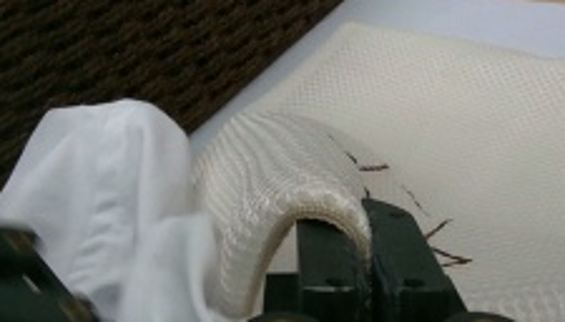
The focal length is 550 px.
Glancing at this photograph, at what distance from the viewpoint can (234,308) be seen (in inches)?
4.63

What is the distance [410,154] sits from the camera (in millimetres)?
282

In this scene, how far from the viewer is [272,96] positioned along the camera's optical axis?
1.158 ft

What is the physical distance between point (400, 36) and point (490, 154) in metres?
0.12

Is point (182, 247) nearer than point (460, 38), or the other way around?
point (182, 247)

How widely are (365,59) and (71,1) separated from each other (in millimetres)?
177

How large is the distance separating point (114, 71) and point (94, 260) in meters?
0.14

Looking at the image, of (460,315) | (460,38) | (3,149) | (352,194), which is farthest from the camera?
(460,38)

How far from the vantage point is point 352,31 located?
0.38 m

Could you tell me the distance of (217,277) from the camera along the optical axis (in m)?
0.13

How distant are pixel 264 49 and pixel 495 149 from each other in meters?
0.17

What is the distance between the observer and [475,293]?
0.673 ft

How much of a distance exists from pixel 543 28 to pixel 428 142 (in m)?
0.14

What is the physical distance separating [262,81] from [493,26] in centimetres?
16.0

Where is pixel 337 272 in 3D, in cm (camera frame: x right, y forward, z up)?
(0.9, 8.3, -1.7)

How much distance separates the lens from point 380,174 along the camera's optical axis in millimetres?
274

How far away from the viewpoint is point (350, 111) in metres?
0.32

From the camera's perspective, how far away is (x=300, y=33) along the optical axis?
404mm

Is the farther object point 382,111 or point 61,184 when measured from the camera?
point 382,111

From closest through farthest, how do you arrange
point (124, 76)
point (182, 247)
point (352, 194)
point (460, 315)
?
point (460, 315), point (352, 194), point (182, 247), point (124, 76)

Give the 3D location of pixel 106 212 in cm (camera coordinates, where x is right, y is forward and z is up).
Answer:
(-5.4, 17.0, -1.6)

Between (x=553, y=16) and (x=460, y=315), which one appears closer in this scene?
(x=460, y=315)

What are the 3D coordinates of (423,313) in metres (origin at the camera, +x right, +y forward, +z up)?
(0.020, 0.075, -0.021)
